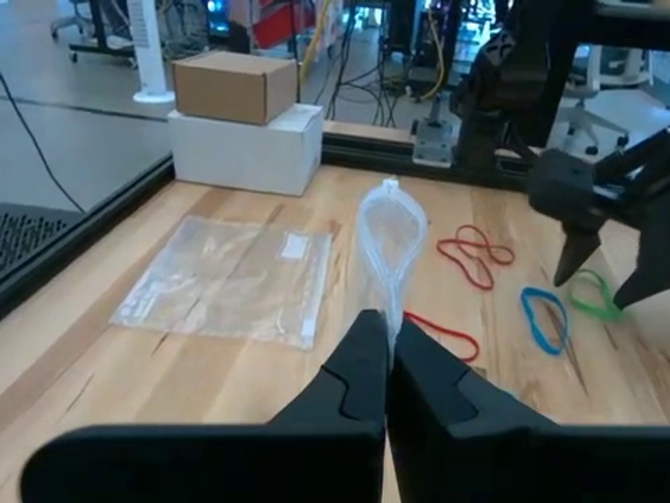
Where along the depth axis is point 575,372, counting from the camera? 32.8 centimeters
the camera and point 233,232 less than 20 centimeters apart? no
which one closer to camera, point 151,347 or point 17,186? point 151,347
